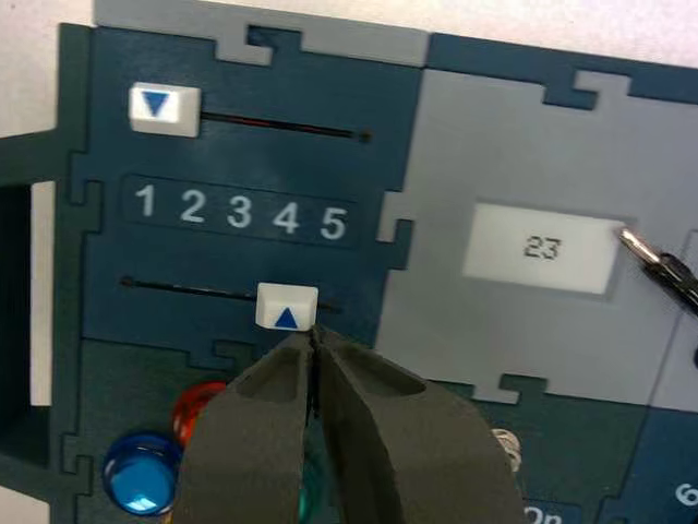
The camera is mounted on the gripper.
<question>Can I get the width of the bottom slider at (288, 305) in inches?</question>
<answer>0.7 inches</answer>
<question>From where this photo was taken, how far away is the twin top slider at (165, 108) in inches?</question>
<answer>5.0 inches</answer>
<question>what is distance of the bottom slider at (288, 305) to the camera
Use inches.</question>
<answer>5.5 inches</answer>
